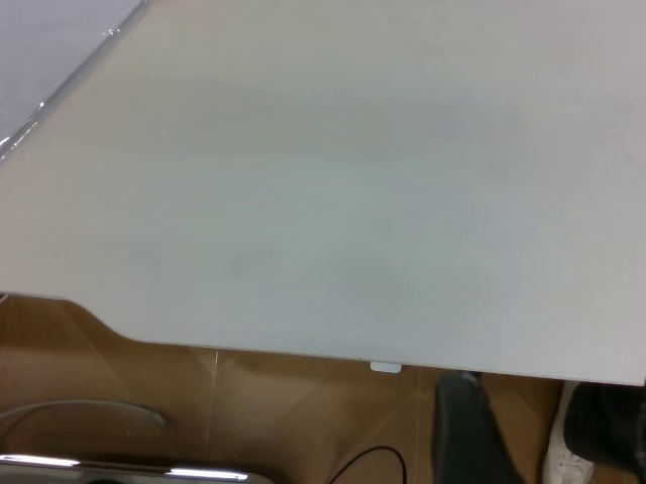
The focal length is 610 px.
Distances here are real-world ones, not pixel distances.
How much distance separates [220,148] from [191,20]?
102 mm

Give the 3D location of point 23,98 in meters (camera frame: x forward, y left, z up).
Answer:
(0.441, 0.209, 0.106)

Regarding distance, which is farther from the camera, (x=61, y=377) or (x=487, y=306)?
(x=61, y=377)

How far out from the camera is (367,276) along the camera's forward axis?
43.3cm

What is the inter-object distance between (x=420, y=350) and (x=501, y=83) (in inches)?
8.22

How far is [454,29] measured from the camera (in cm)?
46.8

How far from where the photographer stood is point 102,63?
1.481ft

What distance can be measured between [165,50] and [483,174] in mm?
252

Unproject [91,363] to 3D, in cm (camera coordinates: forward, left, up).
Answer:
(112.7, 41.2, -21.2)

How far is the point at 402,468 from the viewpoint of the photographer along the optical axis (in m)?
1.131

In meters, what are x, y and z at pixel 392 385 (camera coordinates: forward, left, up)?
(1.147, -0.139, -0.259)

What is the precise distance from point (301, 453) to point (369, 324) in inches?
30.30

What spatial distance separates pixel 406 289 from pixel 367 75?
163 mm

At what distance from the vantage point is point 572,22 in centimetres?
47.3

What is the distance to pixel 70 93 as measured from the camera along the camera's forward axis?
44.6 centimetres

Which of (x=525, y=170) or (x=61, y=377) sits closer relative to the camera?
(x=525, y=170)

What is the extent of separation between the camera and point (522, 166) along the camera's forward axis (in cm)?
45.2

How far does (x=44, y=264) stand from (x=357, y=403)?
0.809 m

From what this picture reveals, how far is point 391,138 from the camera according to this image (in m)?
0.452

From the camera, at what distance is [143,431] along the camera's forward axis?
43.82 inches
